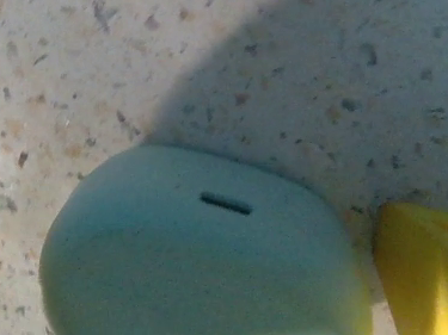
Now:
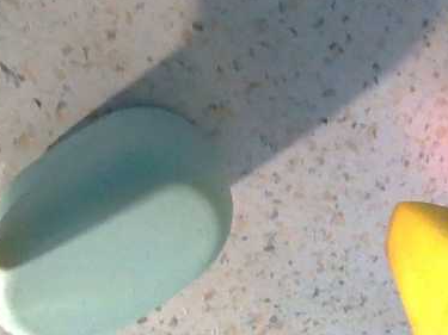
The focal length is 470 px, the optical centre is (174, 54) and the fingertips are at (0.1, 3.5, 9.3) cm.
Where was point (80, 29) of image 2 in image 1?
[207, 87]
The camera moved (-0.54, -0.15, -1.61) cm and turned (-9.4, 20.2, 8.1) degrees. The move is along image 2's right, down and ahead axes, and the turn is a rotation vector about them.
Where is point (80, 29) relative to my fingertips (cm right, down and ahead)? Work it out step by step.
Match in image 1: (207, 87)
Lens distortion: small
With the camera's turn undone = (207, 87) rotated by (9.4, -20.2, -8.1) degrees = (37, 16)
Shift in x = 37 − 80 = -43 px
Pixels from centre = 37 − 174 = -137 px
Depth = (focal length × move right − pixels from centre × move ahead) / shift = (470 × (-0.54) − (-137) × (-1.61)) / (-43) = (-253.8 − 220.57) / (-43) = -474.37 / (-43) = 11.0 cm
Right of the camera = (x − centre x) × depth / focal length = (80 − 174) × 11.0 / 470 = -2.2 cm
Down from the camera = (y − centre y) × depth / focal length = (29 − 54) × 11.0 / 470 = -0.6 cm
Offset = (right, down, depth) − fingertips = (-2.2, -0.6, 11.0) − (0.1, 3.5, 9.3) = (-2.3, -4.1, 1.7) cm
If I closed now, would that point be between the fingertips? no
